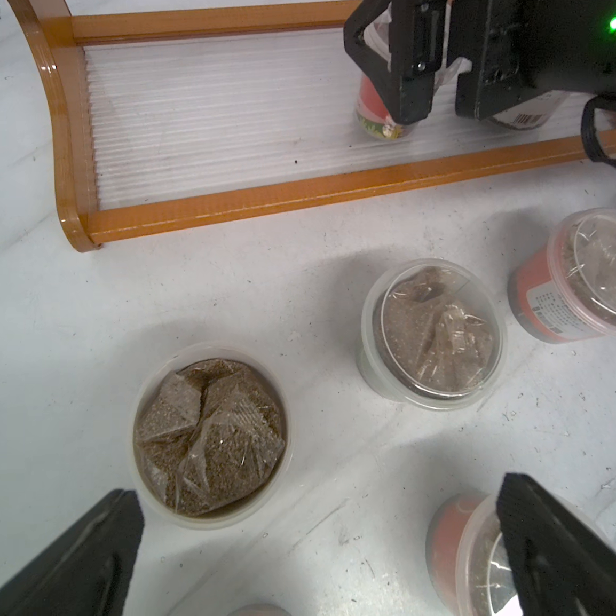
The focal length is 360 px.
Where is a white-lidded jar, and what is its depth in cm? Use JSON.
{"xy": [599, 285], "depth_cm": 21.1}
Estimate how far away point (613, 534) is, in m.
0.227
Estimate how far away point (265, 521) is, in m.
0.206
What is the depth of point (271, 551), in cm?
20.2
